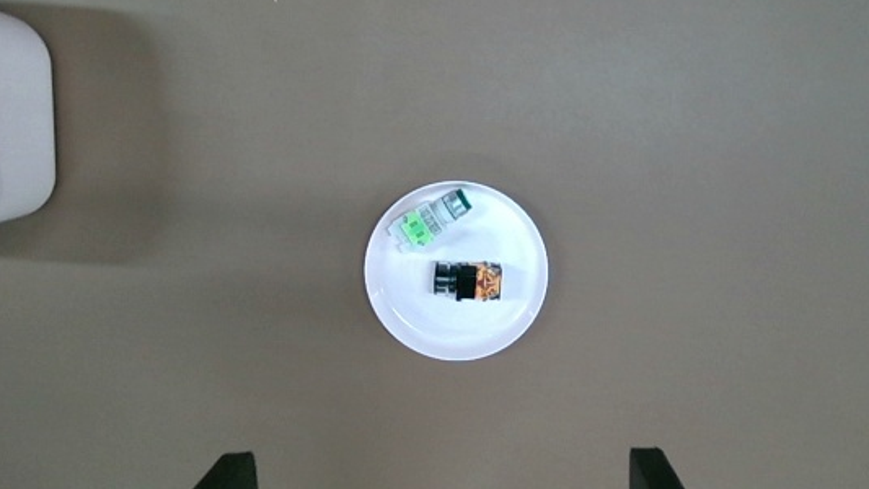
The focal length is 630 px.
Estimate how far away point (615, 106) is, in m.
0.622
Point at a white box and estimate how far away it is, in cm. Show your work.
Pixel: (8, 165)
Endpoints: (7, 15), (7, 219)
Apparent size = 219 − 15 = 204 px
True size ≈ 18.6 cm
Distance from the camera = focal length × true size / apparent size = 630 × 18.6 / 204 = 57.4 cm
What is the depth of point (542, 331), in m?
0.660
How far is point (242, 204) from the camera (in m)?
0.643
